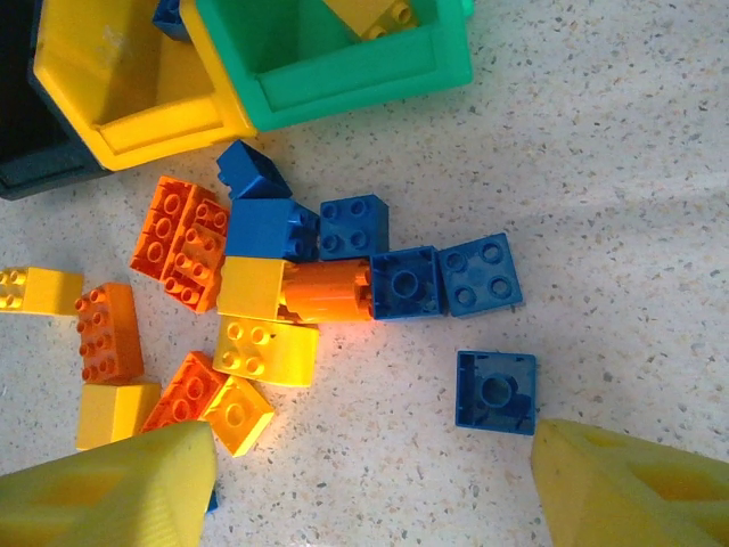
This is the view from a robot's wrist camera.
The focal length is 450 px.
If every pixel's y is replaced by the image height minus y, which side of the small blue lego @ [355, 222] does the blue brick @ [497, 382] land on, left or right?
right

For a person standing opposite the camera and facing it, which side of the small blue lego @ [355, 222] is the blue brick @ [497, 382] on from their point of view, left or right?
left

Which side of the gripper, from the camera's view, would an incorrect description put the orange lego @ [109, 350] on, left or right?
right

